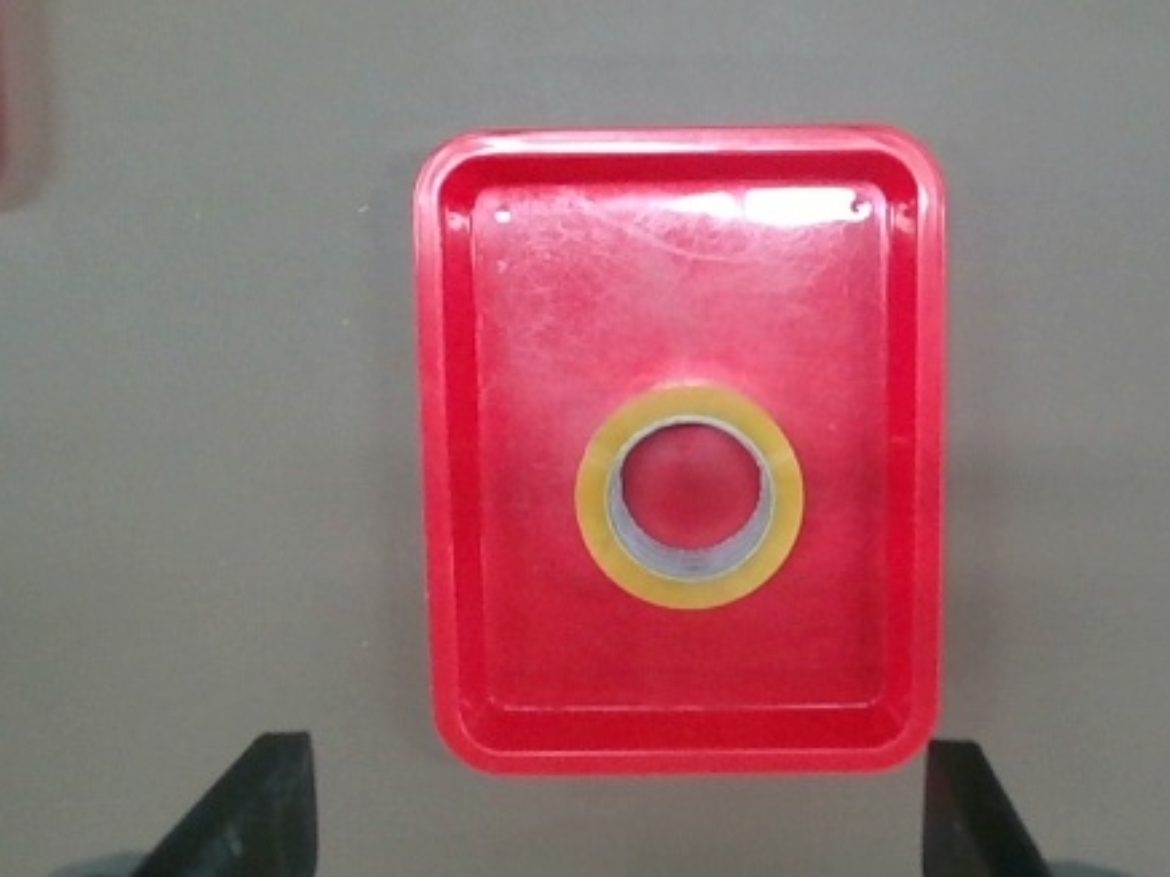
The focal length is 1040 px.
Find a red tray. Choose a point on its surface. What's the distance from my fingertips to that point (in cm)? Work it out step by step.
Where the fingertips would meet: pixel (630, 765), depth: about 16.4 cm
Red tray: pixel (712, 301), depth: about 54.7 cm
Forward = object depth - fingertip depth = 54.7 - 16.4 = 38.3 cm
Right of the fingertips: about 1.8 cm
Down from the fingertips: about -10.5 cm
Straight-line distance = sqrt(forward^2 + right^2 + down^2) = sqrt(38.3^2 + 1.8^2 + (-10.5)^2) = 39.8 cm
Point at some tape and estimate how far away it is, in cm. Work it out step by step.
Location: (677, 577)
Edge pixels: (578, 509), (800, 485)
Size in the image = sqrt((800 - 578)^2 + (509 - 485)^2) = 223 px
True size: about 10.9 cm
Depth = focal length * true size / size in the image = 1040 * 10.9 / 223 = 50.8 cm
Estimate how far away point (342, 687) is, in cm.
57.0
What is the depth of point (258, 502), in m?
0.561
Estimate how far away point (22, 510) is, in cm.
56.2
